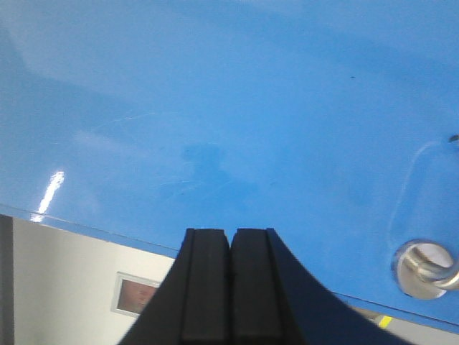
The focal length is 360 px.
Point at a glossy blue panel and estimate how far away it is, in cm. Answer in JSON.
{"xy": [229, 108], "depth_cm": 27.4}
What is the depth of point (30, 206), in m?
0.29
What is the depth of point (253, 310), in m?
0.07
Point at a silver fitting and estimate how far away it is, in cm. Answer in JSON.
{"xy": [429, 267], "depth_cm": 26.2}
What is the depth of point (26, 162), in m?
0.28
